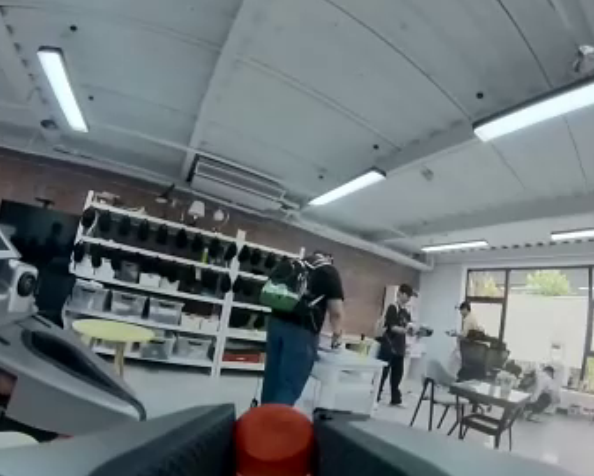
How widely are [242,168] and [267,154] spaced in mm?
414

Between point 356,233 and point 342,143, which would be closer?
point 342,143

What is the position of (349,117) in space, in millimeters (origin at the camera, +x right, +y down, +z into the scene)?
(506, -1147, 2451)

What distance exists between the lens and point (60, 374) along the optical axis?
3.87 inches

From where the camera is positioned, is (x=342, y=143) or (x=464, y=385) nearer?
(x=464, y=385)

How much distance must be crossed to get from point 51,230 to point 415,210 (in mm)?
5164

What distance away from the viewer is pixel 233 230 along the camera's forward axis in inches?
164.12

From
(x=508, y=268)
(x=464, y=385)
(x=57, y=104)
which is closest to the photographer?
(x=464, y=385)

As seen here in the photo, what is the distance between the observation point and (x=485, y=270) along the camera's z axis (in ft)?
15.62

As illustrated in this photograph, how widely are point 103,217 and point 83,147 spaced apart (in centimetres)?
144.9

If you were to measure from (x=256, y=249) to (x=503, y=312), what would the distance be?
183.31 inches

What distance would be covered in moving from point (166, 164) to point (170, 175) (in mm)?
192

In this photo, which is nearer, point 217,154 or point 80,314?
point 80,314

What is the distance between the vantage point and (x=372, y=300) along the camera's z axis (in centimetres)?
538.9

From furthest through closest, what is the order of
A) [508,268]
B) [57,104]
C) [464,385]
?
[508,268] > [57,104] > [464,385]

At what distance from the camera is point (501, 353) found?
3906mm

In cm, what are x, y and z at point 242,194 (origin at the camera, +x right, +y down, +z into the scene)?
(-79.9, -64.8, 388.0)

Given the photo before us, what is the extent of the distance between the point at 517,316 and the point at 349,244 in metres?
3.45

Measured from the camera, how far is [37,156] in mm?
2925

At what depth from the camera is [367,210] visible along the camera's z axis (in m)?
4.45

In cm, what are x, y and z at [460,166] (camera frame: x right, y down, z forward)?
(181.5, -82.0, 273.7)

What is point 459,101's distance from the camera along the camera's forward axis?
193.8cm

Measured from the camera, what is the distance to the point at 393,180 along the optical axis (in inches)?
132.24
